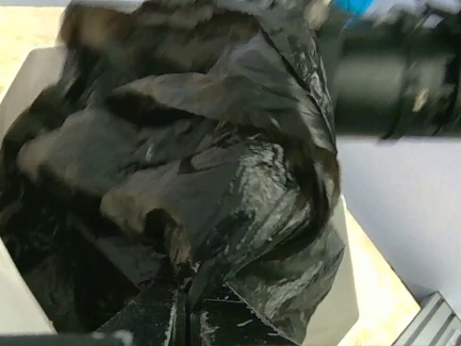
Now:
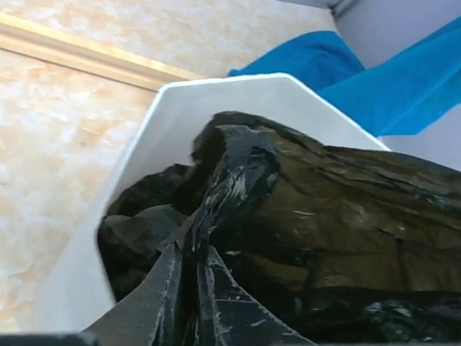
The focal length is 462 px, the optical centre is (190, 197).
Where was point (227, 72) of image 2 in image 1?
hidden
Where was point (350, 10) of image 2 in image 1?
hidden
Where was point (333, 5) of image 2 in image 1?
hidden
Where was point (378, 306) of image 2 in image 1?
moved
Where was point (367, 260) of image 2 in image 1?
moved
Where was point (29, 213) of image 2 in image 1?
out of view
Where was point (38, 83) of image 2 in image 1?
out of view
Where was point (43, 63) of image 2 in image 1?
out of view
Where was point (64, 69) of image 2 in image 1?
out of view
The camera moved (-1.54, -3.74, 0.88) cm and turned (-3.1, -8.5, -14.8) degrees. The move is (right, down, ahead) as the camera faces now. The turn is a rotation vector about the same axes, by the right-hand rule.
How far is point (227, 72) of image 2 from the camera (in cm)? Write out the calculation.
Match in image 1: hidden, so can't triangulate
Depth by eye ≈ 67.7 cm
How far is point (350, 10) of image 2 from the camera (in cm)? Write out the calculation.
Match in image 1: hidden, so can't triangulate
Depth by eye ≈ 89.5 cm
